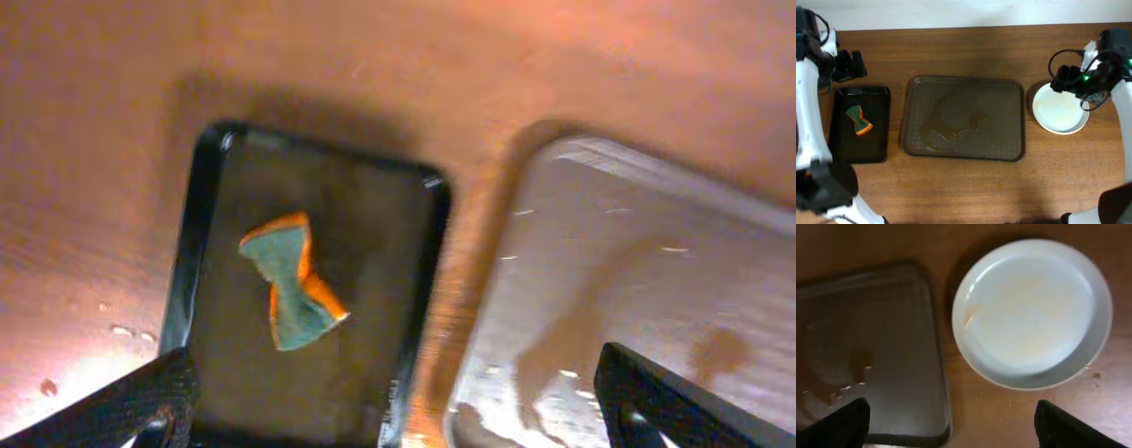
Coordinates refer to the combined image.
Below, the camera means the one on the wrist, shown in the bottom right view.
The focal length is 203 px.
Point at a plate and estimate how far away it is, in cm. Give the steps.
Location: (1032, 311)
Opposite edges: (952, 314), (1111, 314)
Span in the image = 1111 - 952 = 159 px
Physical span: about 19.1 cm
Distance = focal length * physical span / span in the image = 203 * 19.1 / 159 = 24.4 cm
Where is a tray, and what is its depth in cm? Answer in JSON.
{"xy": [847, 317], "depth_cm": 36.4}
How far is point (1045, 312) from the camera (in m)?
0.265
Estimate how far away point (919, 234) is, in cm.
30.7
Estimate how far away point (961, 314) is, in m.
0.285
